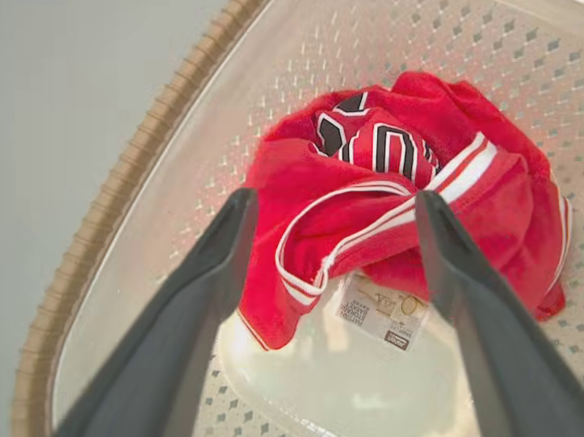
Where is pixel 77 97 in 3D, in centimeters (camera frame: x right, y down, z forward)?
(-18.6, -10.5, 34.8)

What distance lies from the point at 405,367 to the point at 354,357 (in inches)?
1.42

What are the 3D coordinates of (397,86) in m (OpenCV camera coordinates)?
(0.070, -0.088, 0.254)

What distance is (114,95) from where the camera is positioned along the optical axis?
0.344m

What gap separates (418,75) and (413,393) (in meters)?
0.215

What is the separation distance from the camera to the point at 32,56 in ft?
1.184

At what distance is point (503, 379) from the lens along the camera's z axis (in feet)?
0.208

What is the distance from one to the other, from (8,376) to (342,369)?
0.824 feet

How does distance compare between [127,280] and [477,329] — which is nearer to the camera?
[477,329]

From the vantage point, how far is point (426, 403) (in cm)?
27.1

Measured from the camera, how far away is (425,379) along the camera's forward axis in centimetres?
27.3

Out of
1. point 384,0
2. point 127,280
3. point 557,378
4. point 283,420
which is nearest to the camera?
point 557,378

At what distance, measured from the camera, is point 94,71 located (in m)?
0.351

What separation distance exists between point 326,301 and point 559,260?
15.1 centimetres

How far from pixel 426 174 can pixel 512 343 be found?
6.62 inches

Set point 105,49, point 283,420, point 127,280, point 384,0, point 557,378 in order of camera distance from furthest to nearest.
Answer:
point 105,49
point 283,420
point 384,0
point 127,280
point 557,378

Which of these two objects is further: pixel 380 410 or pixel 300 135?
pixel 380 410

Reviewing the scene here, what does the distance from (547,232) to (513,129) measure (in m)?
0.076

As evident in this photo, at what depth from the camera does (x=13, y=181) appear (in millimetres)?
343

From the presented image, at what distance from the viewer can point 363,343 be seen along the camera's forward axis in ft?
0.925

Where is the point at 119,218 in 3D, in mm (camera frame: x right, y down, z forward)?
(-63, 0, 151)

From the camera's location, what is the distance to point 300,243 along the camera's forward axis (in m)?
0.222

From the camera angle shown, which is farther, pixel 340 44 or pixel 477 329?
pixel 340 44
